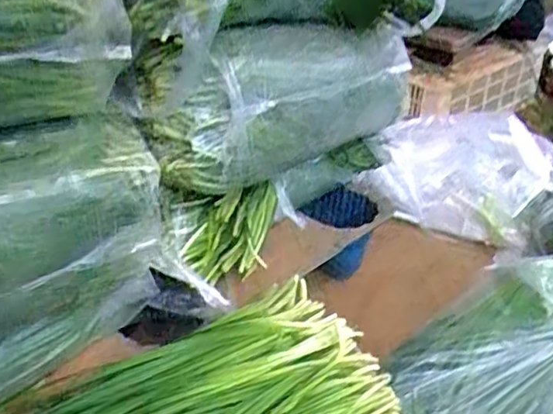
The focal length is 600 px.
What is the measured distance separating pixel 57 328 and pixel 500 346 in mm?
575

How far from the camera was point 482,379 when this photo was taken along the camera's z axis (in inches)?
31.04

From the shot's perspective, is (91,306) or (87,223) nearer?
(87,223)

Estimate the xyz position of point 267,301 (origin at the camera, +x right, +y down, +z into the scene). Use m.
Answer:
(-0.011, 0.123, 0.785)

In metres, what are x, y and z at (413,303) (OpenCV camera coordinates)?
(0.255, 0.180, 1.130)

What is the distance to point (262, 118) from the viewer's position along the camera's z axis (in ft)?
2.718

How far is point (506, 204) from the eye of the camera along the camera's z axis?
120.7cm

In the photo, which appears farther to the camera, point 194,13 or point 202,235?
point 202,235

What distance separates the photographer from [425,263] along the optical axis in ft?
3.909

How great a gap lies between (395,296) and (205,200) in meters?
0.457

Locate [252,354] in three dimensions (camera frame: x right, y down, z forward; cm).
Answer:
(-2.8, 16.9, 69.4)

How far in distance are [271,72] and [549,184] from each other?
65.5cm

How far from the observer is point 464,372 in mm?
800

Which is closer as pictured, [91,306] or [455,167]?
[91,306]

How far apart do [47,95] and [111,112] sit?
5.56 inches

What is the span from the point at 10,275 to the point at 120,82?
0.838 feet

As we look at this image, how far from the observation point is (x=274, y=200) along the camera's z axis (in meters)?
0.954

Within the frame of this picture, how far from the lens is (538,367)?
0.799 metres

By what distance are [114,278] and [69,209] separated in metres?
0.138

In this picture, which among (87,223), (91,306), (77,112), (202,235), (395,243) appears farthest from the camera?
(395,243)

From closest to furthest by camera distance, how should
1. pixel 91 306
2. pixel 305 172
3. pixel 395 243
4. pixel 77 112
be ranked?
1. pixel 77 112
2. pixel 91 306
3. pixel 305 172
4. pixel 395 243

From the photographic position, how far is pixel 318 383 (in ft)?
2.129

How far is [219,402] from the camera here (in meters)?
0.636
